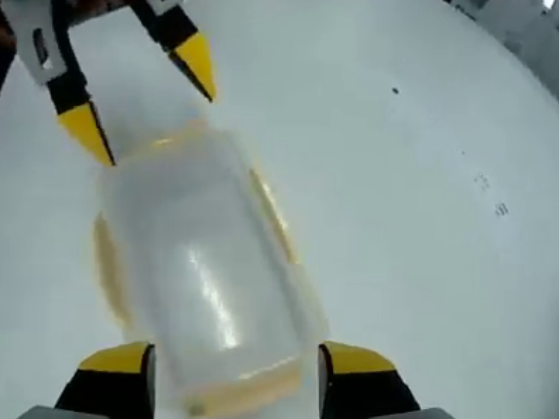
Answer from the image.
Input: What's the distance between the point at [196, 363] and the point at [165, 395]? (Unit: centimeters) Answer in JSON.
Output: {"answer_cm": 3.7}
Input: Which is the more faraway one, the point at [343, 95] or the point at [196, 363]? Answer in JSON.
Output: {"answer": "point at [343, 95]"}
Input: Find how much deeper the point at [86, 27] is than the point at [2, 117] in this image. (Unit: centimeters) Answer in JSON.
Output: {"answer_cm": 13.8}
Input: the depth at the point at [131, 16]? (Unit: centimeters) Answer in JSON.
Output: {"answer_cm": 45.9}
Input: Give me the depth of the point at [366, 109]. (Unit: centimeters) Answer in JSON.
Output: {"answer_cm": 34.0}
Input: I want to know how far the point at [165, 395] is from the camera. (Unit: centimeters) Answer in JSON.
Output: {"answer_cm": 18.0}
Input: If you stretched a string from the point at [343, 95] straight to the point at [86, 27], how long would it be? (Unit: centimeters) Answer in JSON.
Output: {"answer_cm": 54.4}
